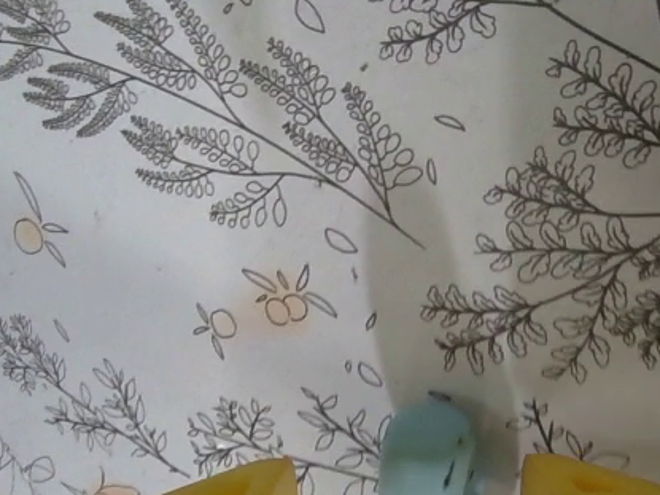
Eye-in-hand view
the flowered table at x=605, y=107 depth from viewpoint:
8.3 cm
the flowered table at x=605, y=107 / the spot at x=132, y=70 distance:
8.5 cm
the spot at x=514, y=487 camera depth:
9.9 cm
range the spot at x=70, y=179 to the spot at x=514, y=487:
10.4 cm
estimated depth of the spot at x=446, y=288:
9.8 cm
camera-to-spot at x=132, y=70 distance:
12.0 cm
